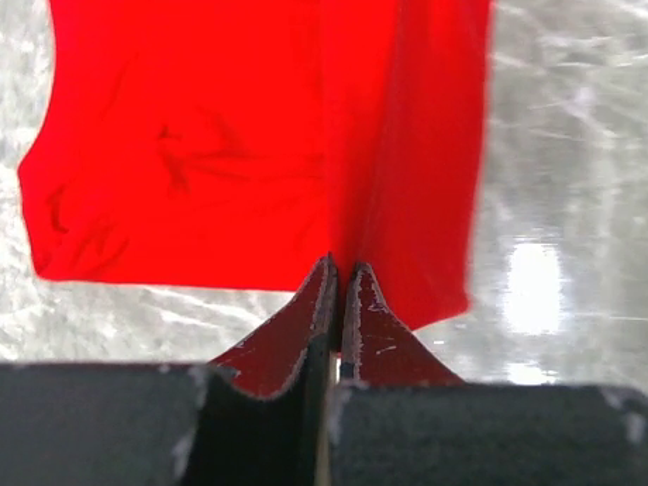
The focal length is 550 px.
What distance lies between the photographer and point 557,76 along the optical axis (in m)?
0.301

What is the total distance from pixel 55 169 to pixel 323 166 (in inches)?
6.35

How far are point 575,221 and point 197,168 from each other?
8.62 inches

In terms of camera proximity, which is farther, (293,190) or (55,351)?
(55,351)

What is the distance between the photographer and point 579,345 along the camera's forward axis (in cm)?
30.6

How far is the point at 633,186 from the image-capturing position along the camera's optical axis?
298 mm

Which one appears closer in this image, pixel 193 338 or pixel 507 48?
pixel 507 48

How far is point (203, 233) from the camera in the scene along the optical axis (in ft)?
1.068

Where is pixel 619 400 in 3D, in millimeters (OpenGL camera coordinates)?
(18, -9, -32)

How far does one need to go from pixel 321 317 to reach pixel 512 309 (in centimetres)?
23.5

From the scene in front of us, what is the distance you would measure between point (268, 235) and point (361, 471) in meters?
0.291

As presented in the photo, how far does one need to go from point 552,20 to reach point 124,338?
31.4 centimetres

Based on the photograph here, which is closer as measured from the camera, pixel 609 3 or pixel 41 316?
pixel 609 3

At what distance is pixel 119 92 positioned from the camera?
331mm

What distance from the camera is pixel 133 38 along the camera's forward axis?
0.328m

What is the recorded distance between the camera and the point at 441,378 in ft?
0.262

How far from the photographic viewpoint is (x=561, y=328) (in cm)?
30.7

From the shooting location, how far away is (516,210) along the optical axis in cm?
30.8

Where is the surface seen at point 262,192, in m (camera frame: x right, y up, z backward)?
(-0.034, 0.029, -0.318)

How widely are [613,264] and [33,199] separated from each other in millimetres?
343

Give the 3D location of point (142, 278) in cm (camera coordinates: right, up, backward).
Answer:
(-10.6, -2.0, -33.6)
